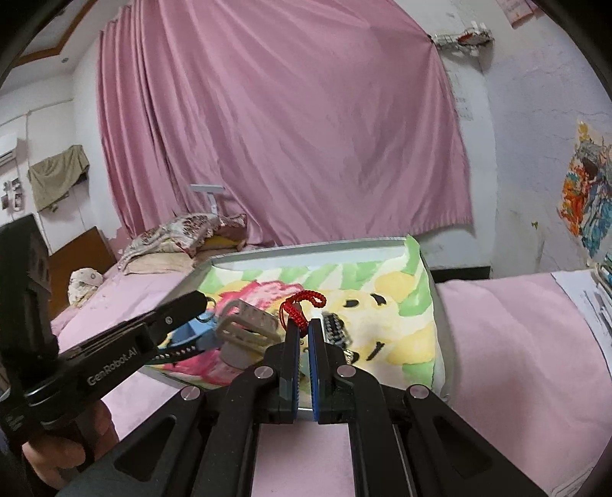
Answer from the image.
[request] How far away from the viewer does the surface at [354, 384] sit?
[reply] 7.1 centimetres.
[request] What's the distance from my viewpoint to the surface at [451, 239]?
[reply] 109.1 centimetres.
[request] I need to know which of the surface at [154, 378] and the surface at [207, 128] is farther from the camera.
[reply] The surface at [207, 128].
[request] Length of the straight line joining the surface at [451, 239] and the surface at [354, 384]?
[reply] 130.6 centimetres.
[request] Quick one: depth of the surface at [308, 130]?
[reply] 101.3 centimetres.
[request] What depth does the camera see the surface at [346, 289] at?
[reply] 29.2 centimetres.
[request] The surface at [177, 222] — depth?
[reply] 104.4 centimetres.
